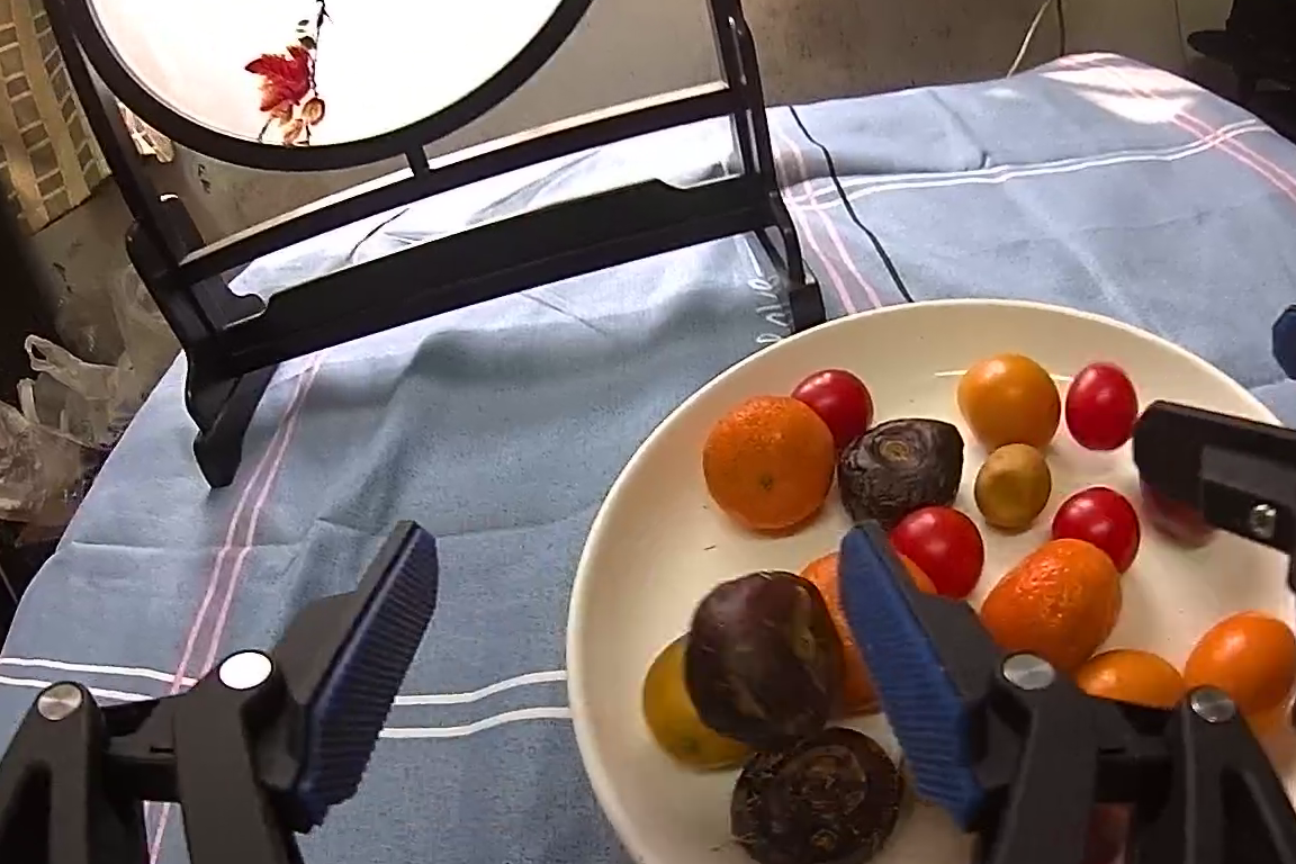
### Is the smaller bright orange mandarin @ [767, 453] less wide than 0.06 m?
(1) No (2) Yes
2

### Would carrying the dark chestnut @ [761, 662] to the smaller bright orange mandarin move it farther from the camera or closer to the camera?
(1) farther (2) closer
1

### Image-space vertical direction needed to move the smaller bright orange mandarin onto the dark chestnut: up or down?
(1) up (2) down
2

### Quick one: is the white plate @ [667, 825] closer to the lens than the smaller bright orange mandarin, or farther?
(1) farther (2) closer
2

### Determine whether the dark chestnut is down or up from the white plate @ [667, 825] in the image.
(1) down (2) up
2

